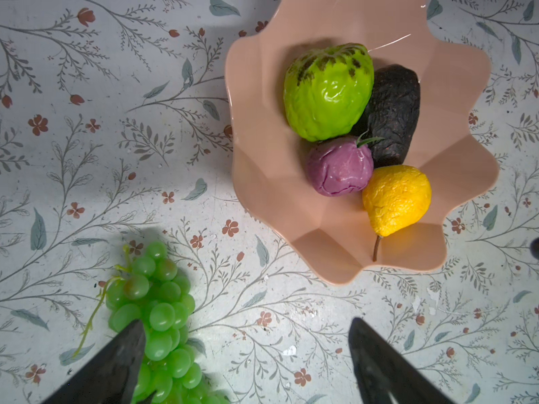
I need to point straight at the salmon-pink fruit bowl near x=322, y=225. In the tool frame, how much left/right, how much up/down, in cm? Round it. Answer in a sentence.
Aligning the claw with the salmon-pink fruit bowl near x=322, y=225 in the gripper's own frame takes 8cm right and 3cm down.
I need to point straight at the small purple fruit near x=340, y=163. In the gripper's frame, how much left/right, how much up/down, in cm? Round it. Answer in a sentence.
The in-plane displacement from the gripper axis to the small purple fruit near x=340, y=163 amounts to 8cm right and 3cm up.
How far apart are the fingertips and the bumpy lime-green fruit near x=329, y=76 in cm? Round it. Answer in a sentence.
Measured at the fingertips, my distance to the bumpy lime-green fruit near x=329, y=76 is 17cm.
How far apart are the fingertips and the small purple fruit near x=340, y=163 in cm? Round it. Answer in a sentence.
Measured at the fingertips, my distance to the small purple fruit near x=340, y=163 is 15cm.
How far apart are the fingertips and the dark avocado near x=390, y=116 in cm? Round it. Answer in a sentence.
Measured at the fingertips, my distance to the dark avocado near x=390, y=116 is 20cm.
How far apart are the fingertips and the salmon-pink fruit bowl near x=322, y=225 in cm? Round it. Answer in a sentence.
Measured at the fingertips, my distance to the salmon-pink fruit bowl near x=322, y=225 is 15cm.
